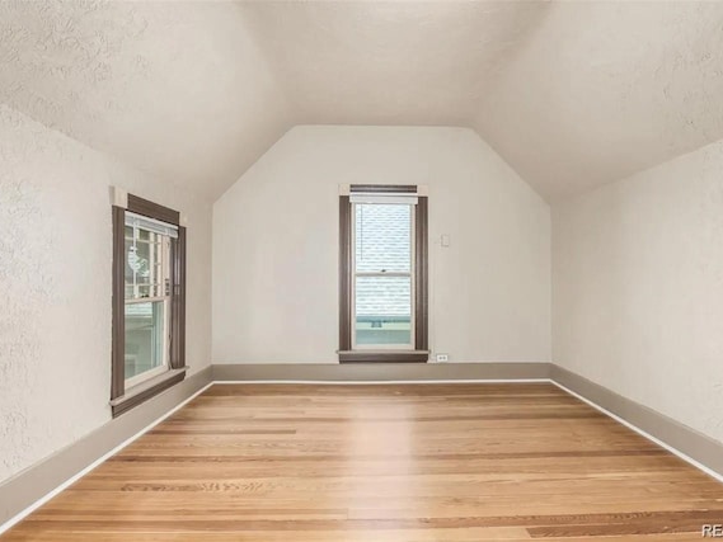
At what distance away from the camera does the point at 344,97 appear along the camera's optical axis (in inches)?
148

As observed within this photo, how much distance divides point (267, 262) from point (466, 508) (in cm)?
321

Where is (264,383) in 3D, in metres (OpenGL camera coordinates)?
(-1.02, -1.20, -4.43)

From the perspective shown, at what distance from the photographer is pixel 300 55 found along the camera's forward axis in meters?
3.00

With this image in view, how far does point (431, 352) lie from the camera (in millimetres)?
4501

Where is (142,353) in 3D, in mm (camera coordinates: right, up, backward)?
(-1848, -700, -3585)

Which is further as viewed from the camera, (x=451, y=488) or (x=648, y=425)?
(x=648, y=425)

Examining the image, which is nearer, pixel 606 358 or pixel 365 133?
pixel 606 358

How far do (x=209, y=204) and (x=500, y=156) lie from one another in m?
3.19

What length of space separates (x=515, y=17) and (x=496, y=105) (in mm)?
1218

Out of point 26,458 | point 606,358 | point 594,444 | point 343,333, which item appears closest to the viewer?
point 26,458

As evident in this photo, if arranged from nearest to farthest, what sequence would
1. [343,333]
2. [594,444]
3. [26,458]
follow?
[26,458] → [594,444] → [343,333]

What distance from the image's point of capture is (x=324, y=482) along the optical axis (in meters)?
2.31

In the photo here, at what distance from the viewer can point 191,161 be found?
3503 millimetres

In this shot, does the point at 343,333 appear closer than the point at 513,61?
No

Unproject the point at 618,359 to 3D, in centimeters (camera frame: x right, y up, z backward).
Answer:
(212, -73, -334)

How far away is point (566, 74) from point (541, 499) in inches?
100

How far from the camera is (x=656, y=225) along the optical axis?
2.89m

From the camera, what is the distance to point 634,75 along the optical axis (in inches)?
89.7

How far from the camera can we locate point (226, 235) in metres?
4.56

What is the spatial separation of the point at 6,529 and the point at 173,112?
238 centimetres

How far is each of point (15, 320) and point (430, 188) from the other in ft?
12.0

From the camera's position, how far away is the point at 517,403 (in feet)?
12.1
